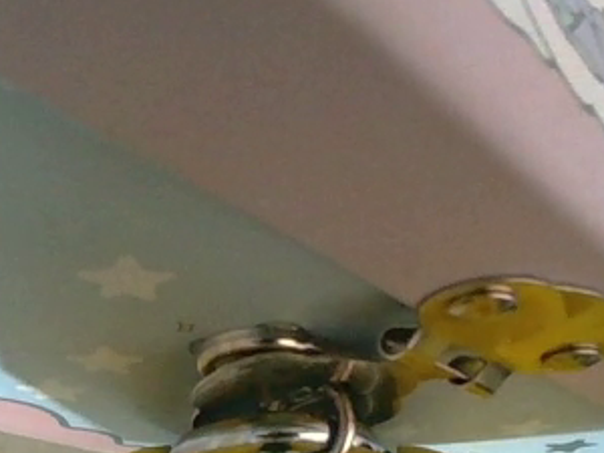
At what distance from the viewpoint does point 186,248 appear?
0.197 feet

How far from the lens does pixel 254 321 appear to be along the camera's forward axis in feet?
0.23

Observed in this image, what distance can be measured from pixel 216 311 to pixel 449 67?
0.110ft

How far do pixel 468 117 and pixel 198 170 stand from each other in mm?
16

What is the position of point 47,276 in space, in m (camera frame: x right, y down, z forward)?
(-0.021, 0.004, 0.064)

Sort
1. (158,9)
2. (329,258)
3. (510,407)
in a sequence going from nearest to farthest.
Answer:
(158,9)
(329,258)
(510,407)

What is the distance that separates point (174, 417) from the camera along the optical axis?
0.10m

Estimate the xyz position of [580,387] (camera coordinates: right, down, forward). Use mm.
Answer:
(26, 15, 76)

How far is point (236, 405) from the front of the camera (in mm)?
76

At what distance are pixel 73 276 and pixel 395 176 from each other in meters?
0.03

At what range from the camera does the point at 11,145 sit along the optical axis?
4.9 cm

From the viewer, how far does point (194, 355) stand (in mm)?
76

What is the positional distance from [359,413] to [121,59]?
0.174 feet

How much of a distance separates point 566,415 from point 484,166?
2.07 inches

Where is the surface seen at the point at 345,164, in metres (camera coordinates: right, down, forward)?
(0.003, -0.004, 0.048)

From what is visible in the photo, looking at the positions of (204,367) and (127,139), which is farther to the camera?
(204,367)

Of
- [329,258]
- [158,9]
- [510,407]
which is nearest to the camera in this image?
[158,9]

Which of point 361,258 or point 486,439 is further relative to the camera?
point 486,439

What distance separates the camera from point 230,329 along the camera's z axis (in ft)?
0.23

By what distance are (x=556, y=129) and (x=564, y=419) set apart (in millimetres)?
50

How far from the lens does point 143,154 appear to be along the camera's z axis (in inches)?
1.84

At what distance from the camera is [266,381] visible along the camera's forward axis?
7.4 cm

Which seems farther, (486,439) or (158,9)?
(486,439)
